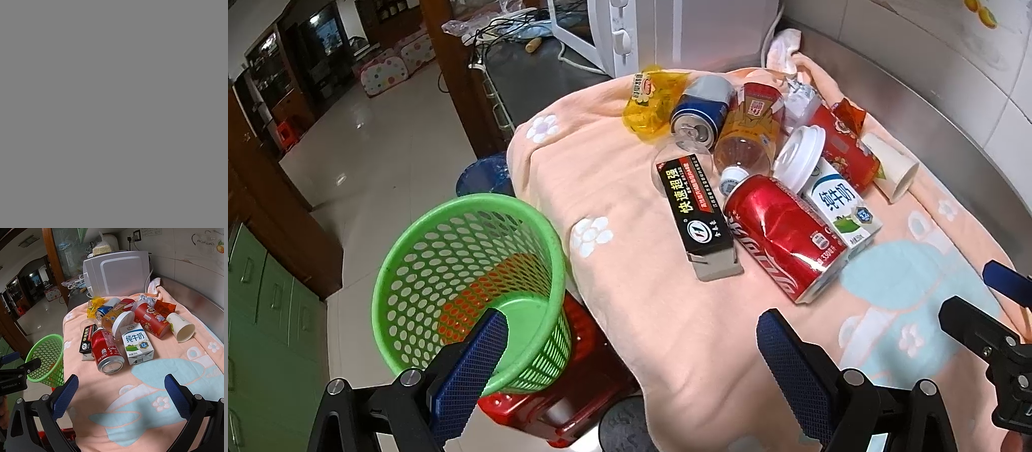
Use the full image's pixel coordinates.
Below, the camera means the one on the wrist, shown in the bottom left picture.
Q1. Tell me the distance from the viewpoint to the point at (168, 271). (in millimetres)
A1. roughly 377 millimetres

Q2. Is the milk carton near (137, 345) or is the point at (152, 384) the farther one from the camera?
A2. the milk carton near (137, 345)

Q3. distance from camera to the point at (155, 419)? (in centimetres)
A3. roughly 15.8 centimetres

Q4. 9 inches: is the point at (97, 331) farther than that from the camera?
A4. yes

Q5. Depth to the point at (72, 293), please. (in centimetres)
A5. roughly 82.1 centimetres

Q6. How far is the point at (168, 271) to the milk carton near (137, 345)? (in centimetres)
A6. roughly 41.9 centimetres

